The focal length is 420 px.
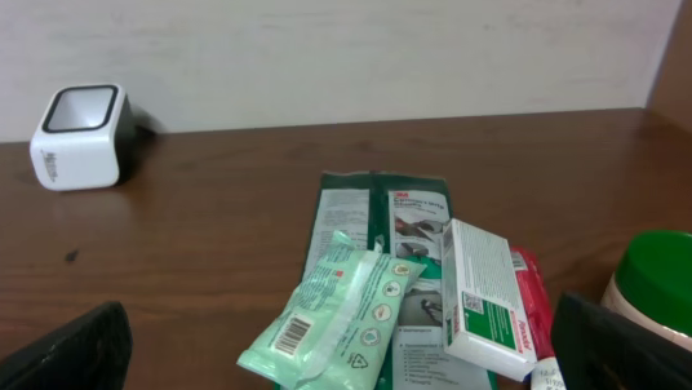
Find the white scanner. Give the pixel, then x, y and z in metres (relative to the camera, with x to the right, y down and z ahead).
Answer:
(80, 136), at (-0.289, -0.064, 0.443)

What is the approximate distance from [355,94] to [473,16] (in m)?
0.190

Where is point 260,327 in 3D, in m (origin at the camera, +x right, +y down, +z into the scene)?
(-0.063, 0.096, 0.305)

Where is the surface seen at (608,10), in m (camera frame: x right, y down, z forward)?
(0.363, -0.255, 0.577)

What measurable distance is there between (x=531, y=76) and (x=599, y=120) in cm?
11.8

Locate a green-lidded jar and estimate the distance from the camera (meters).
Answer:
[681,293], 0.228 meters

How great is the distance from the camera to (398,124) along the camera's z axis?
0.608m

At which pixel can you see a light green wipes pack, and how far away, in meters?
[344,319], 0.272 meters

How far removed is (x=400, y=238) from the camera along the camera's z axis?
1.207 ft

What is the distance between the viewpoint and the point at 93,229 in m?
0.402

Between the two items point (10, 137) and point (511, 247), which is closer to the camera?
point (511, 247)

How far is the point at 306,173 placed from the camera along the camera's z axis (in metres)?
0.493

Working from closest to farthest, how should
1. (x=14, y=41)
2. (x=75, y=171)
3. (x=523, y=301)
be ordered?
(x=523, y=301) → (x=75, y=171) → (x=14, y=41)

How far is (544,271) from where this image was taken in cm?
35.4

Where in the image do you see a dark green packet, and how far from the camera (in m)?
(395, 215), 0.399 m

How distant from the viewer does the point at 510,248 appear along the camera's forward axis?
1.197 feet

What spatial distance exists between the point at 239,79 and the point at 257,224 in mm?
257

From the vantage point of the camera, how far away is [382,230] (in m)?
0.378

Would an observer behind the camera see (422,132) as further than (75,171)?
Yes

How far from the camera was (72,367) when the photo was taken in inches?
2.94

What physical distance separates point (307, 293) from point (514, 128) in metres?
0.434
